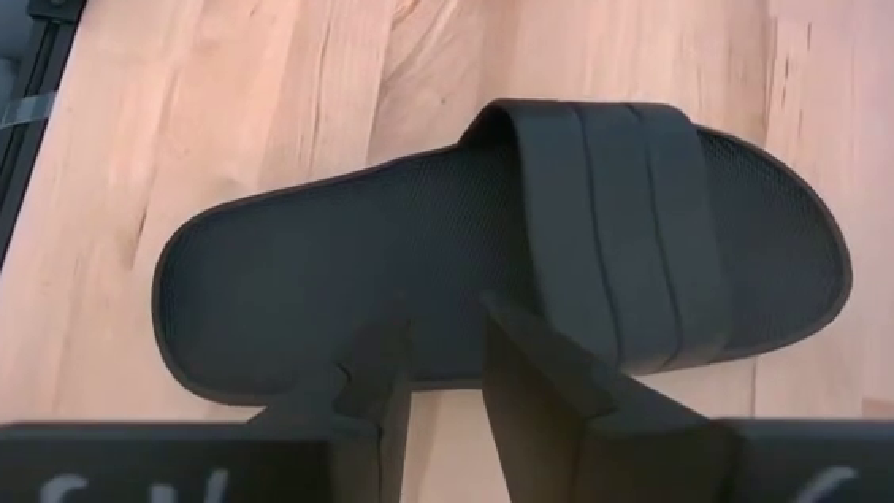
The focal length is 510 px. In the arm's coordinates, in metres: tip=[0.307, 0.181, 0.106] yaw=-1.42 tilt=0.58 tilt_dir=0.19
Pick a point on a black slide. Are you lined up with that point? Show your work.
Black slide: pixel (598, 210)
Spot straight below the gripper: (438, 318)
Offset right in the image ~ 0.053 m
Offset up in the image ~ 0.034 m
Image right, in the arm's axes = (cos(yaw), sin(yaw)) = (cos(-1.42), sin(-1.42)) = (0.150, -0.989)
Image up, in the arm's axes = (-sin(yaw), cos(yaw)) = (0.989, 0.150)
Move = offset right * image right + offset up * image up = 0.053 * (0.150, -0.989) + 0.034 * (0.989, 0.150) = (0.042, -0.047) m
New position = tip + move = (0.307, 0.181) + (0.042, -0.047) = (0.349, 0.134) m
Length of the move = sqrt(0.042**2 + (-0.047)**2) = 0.063 m
Lined up (within 0.02 m)? 0.063 >= 0.02, so no
